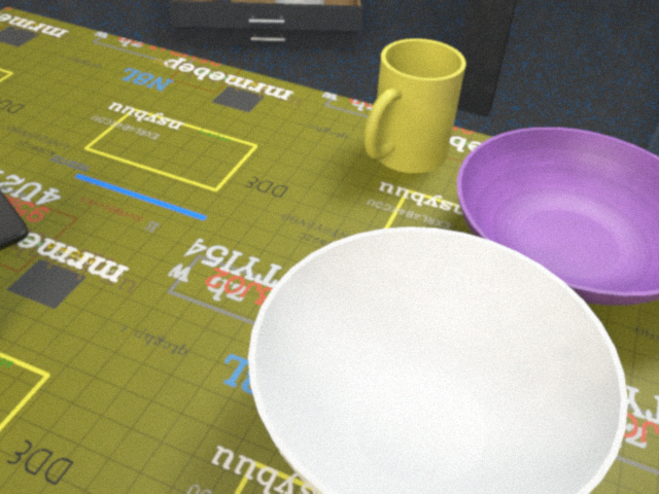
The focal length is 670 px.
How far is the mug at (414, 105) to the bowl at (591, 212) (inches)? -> 6.7 inches
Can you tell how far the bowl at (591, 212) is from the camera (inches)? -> 21.4 inches
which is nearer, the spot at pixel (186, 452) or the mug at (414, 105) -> the spot at pixel (186, 452)
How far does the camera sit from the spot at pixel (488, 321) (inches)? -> 16.7 inches
